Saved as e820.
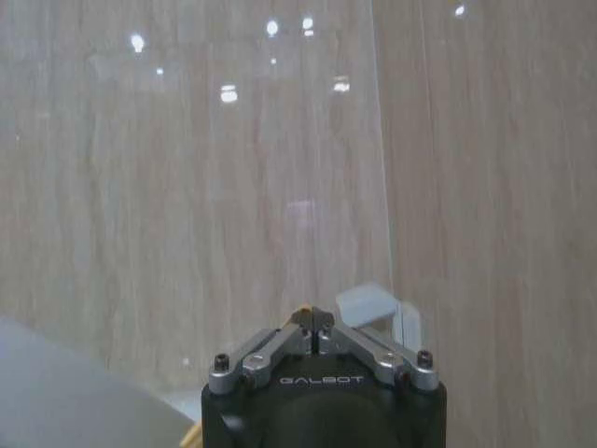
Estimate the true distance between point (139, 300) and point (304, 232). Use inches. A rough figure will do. 16 inches
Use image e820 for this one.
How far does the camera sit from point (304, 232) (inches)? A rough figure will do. 27 inches
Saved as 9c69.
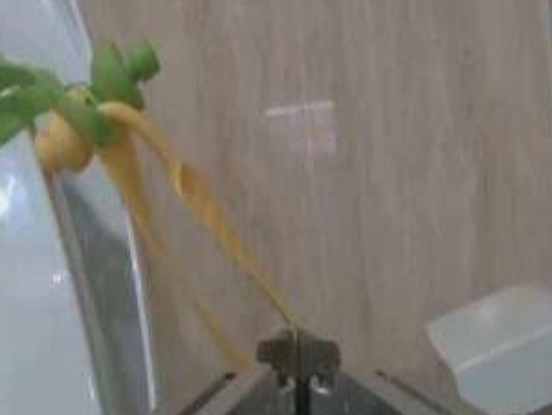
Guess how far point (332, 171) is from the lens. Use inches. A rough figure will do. 19 inches
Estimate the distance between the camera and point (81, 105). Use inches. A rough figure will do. 7 inches
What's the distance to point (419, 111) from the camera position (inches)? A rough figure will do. 19 inches
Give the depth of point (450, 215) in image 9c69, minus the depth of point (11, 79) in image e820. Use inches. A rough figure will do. -8 inches
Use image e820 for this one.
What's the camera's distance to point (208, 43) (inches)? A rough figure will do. 26 inches
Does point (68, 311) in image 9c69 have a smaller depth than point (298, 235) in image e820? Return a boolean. True
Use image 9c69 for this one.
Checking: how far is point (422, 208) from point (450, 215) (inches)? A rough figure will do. 1 inch
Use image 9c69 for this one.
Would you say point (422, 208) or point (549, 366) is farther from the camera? Point (422, 208)
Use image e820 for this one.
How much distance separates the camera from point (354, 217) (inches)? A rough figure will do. 26 inches
